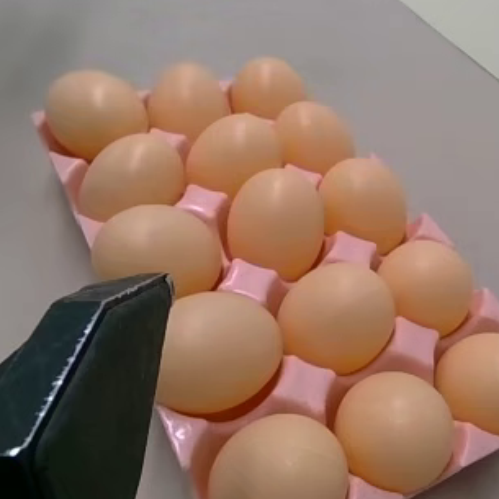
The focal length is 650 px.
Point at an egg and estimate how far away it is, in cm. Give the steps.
Position in the image: (280, 472)
Edges: (210, 474), (347, 474)
Size in the image = 347 - 210 = 137 px
Physical size ≈ 4.1 cm
Depth = focal length · physical size / size in the image = 650 · 4.1 / 137 = 19.5 cm
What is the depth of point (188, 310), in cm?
21.4
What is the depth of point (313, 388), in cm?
21.8
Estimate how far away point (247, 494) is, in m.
0.188
